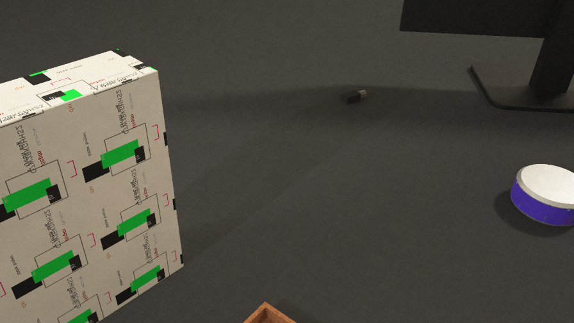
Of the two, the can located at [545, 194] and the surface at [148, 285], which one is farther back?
The can located at [545, 194] lies farther out.
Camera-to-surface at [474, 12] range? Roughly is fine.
Approximately 800 mm.
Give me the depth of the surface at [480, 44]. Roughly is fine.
About 1036 mm from the camera.
